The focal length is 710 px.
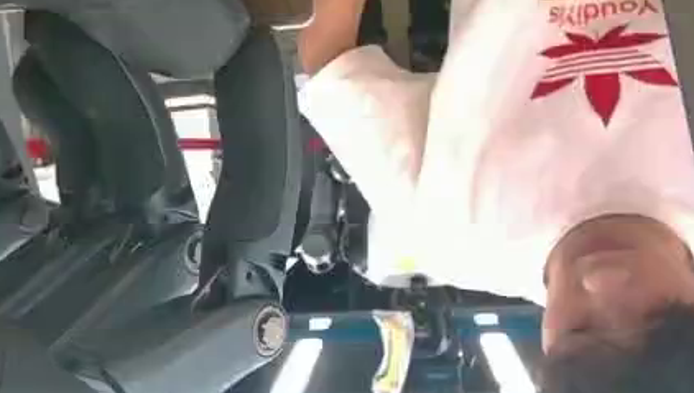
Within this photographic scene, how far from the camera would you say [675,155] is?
2.269 feet

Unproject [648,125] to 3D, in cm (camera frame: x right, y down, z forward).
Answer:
(27.0, -6.5, 69.7)

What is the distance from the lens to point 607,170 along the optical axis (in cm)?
70.0

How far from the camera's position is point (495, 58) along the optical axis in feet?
2.382

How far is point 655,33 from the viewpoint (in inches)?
27.51

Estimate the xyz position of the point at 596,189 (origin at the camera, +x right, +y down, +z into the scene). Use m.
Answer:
(0.225, -0.007, 0.702)

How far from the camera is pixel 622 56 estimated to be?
704 mm

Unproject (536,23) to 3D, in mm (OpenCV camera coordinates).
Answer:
(178, -167, 717)

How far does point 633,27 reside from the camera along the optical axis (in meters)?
0.702

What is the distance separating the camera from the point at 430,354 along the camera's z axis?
2.266 meters

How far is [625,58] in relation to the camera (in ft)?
2.308

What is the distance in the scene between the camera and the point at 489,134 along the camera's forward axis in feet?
2.401
